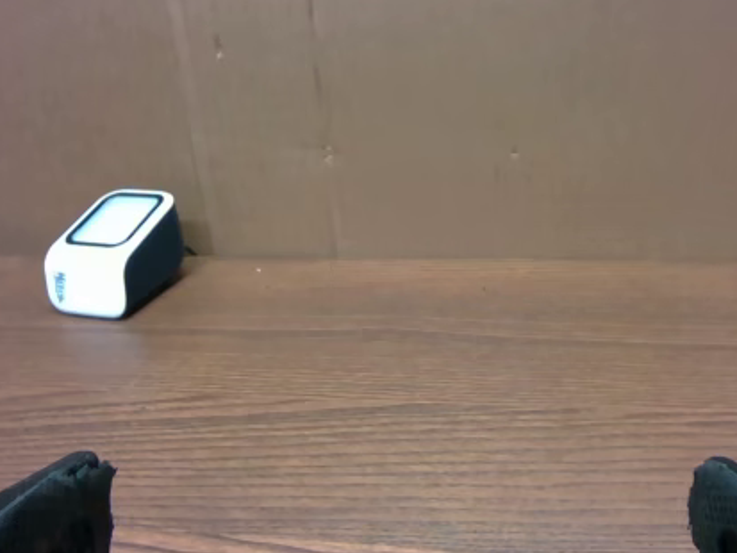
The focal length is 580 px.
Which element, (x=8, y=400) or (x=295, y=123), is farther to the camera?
(x=295, y=123)

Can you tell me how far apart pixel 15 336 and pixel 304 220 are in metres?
0.29

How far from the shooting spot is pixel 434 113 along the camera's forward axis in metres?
0.57

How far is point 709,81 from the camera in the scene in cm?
51.4

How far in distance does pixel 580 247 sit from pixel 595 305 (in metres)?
0.11

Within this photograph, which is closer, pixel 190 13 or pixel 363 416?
pixel 363 416

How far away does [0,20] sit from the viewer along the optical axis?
621mm

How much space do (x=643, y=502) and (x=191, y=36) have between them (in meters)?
0.56

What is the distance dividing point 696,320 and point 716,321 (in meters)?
0.02

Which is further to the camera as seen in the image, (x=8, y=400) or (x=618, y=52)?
(x=618, y=52)

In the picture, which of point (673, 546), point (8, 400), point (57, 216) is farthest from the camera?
point (57, 216)

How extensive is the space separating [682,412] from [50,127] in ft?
2.24

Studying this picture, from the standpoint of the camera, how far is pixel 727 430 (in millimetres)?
355

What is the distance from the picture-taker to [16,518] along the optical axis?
0.252 feet

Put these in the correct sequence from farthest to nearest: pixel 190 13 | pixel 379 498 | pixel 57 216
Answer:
pixel 57 216 → pixel 190 13 → pixel 379 498

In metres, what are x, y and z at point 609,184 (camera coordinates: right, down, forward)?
(0.247, -0.094, 0.573)

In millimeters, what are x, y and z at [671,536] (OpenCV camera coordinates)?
(159, 136, 290)

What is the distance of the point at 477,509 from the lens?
0.32m

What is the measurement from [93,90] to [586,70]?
19.96 inches

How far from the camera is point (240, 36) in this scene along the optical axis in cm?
57.7

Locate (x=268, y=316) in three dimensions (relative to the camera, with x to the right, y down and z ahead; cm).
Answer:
(-9.1, 3.7, 54.5)

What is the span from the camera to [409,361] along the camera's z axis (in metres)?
0.46

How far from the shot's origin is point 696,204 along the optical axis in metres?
0.56
